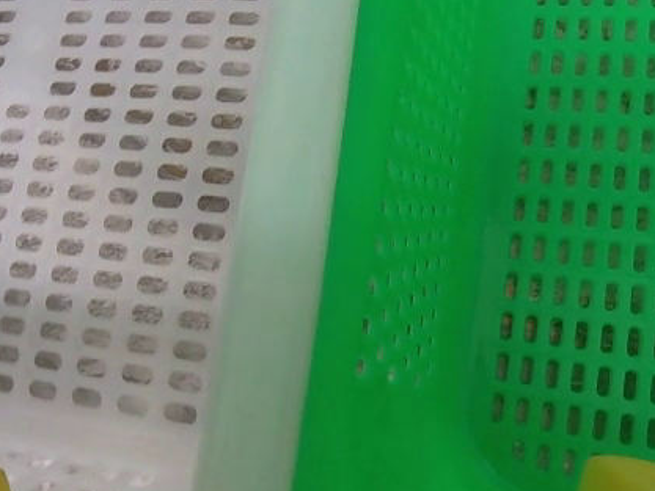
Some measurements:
> is the spot at pixel (173,189) nearer to camera compared to the spot at pixel (239,429)
(a) No
(b) Yes
(a) No
> is the spot at pixel (46,165) nearer to camera compared to the spot at pixel (336,289)
(a) No
(b) Yes
(a) No
> Say the depth of the spot at pixel (479,105).
(a) 416 millimeters
(b) 128 millimeters
(c) 281 millimeters
(d) 190 millimeters
(d) 190 millimeters
> What depth does the camera see the spot at pixel (647,138) at?
(a) 184 millimeters
(b) 309 millimeters
(c) 519 millimeters
(a) 184 millimeters
> what depth is the spot at pixel (66,407) at
(a) 91 millimeters
(b) 386 millimeters
(c) 188 millimeters
(d) 795 millimeters
(c) 188 millimeters
